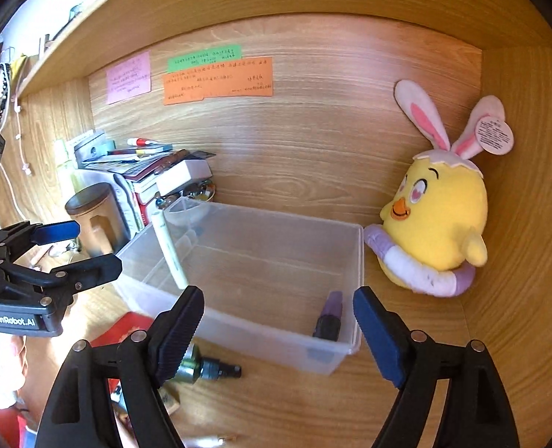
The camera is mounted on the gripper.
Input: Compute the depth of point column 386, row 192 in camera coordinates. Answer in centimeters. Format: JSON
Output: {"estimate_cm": 33.9}
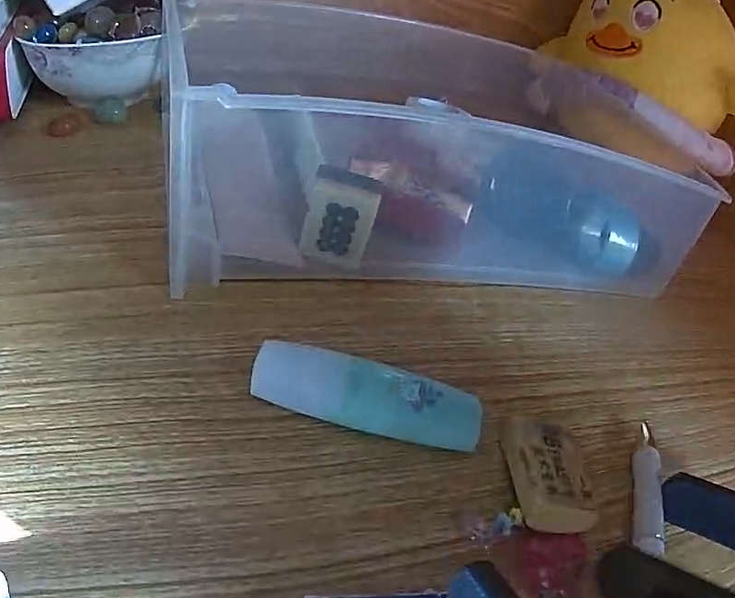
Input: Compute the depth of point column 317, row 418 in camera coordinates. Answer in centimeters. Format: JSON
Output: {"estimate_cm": 16.9}
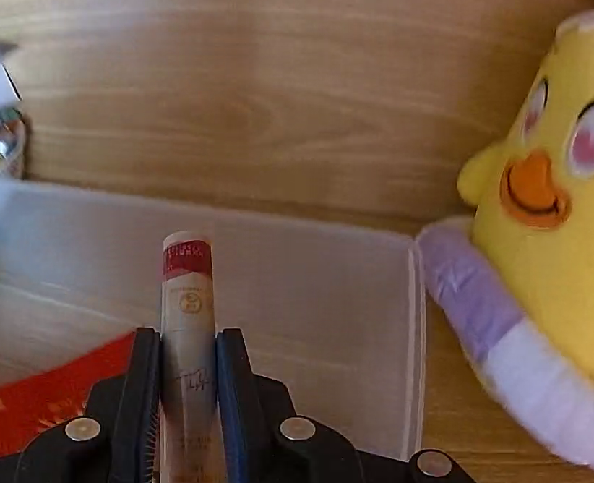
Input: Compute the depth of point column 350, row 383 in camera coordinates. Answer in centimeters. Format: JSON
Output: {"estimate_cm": 20.7}
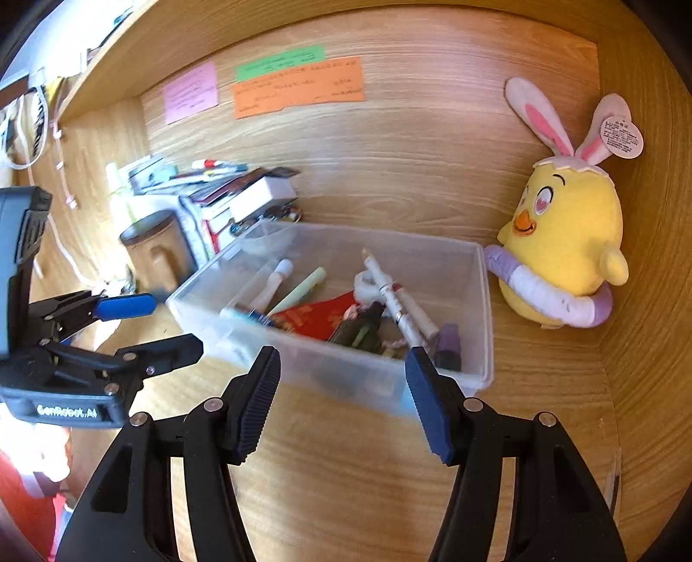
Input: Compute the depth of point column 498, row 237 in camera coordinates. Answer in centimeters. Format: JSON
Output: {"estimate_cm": 31.3}
